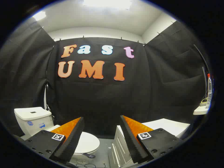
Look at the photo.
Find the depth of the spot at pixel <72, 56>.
1097 mm.
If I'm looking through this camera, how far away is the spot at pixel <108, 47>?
1167 mm.
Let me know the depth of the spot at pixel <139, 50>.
1227 mm.
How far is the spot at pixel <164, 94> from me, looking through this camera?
997 mm.
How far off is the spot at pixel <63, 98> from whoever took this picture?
1024 mm.
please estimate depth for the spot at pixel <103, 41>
1178 mm.
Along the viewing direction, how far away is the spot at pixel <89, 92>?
1056 mm.
